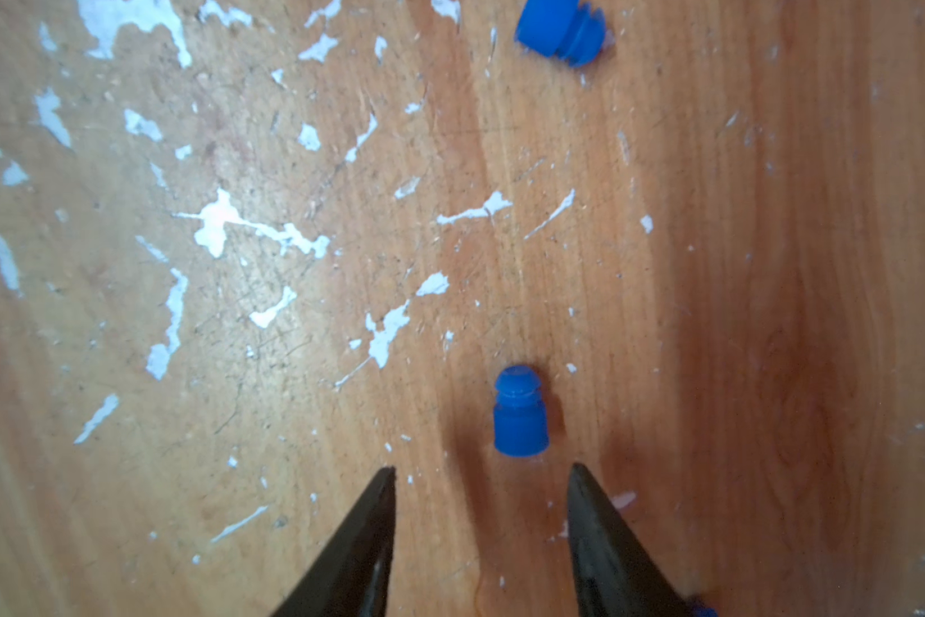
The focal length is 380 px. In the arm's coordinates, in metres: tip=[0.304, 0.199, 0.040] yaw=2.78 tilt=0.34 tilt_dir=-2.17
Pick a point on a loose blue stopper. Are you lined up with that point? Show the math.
Loose blue stopper: at (520, 412)
Where the gripper would land: (478, 428)
Offset right in the image ≈ 0.012 m
Offset up in the image ≈ 0.011 m
Image right, in the arm's axes = (cos(yaw), sin(yaw)) = (cos(2.78), sin(2.78)) = (-0.935, 0.354)
Image up, in the arm's axes = (-sin(yaw), cos(yaw)) = (-0.354, -0.935)
Move = offset right × image right + offset up × image up = 0.012 × (-0.935, 0.354) + 0.011 × (-0.354, -0.935) = (-0.015, -0.006) m
Goal = tip + move = (0.304, 0.199) + (-0.015, -0.006) = (0.289, 0.193) m
Distance to move = √((-0.015)² + (-0.006)²) = 0.016 m
Lined up (within 0.02 m)? 0.016 < 0.02, so yes
